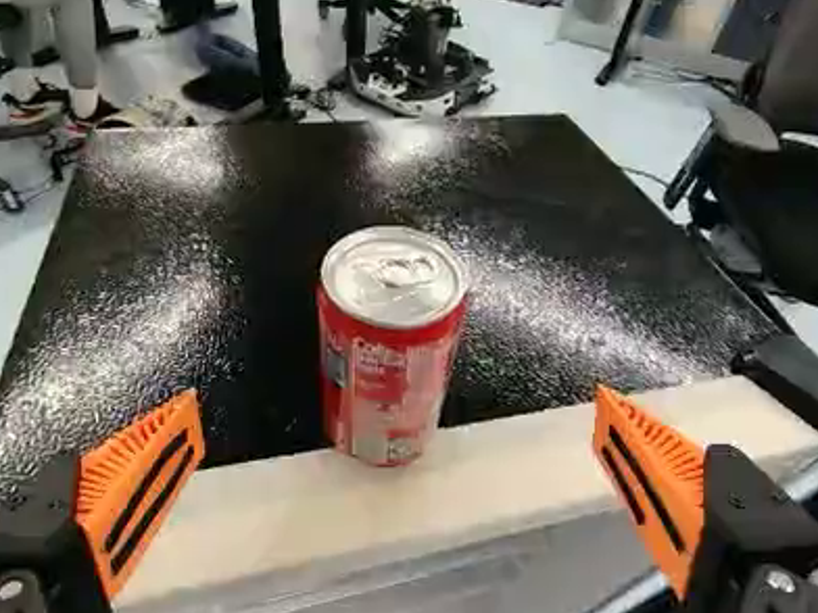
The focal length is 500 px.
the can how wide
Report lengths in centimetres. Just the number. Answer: 5.3
